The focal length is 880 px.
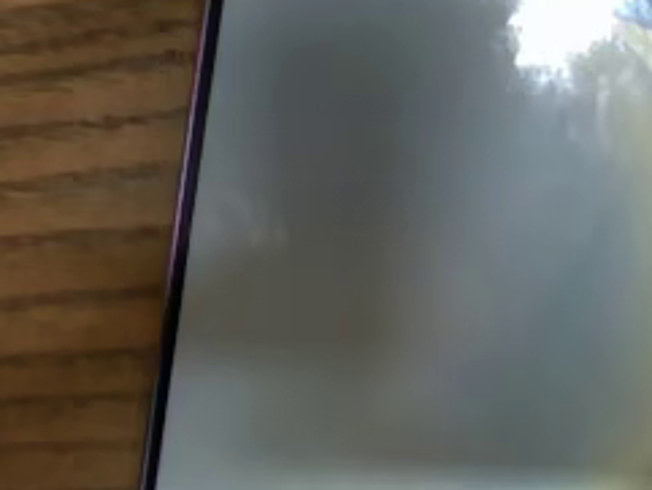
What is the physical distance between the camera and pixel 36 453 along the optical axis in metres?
0.117

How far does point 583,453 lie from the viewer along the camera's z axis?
0.105 m

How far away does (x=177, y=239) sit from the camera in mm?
108

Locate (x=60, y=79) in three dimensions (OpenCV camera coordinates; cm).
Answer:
(-3.2, -2.0, 10.7)

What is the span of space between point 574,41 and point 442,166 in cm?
1.9

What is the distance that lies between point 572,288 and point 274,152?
37 millimetres

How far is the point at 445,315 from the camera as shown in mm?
103

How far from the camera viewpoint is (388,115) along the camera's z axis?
0.098 meters

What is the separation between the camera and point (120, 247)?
0.364ft

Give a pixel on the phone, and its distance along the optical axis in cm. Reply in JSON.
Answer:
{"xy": [520, 263], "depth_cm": 10.0}

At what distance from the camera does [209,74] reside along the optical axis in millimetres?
99

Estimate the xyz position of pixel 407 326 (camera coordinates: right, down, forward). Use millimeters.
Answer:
(10, 9, 103)

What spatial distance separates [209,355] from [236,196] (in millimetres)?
20

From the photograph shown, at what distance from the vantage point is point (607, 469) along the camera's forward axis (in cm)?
10.5
